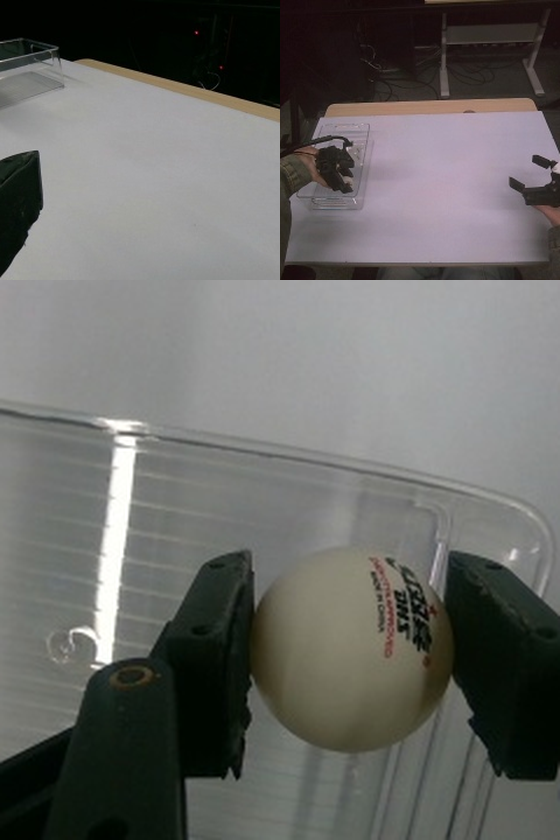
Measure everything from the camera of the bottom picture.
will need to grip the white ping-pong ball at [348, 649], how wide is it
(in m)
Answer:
Edge to edge, the white ping-pong ball at [348, 649] spans 0.033 m.
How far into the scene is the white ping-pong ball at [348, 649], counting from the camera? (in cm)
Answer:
The white ping-pong ball at [348, 649] is at a depth of 7.5 cm.
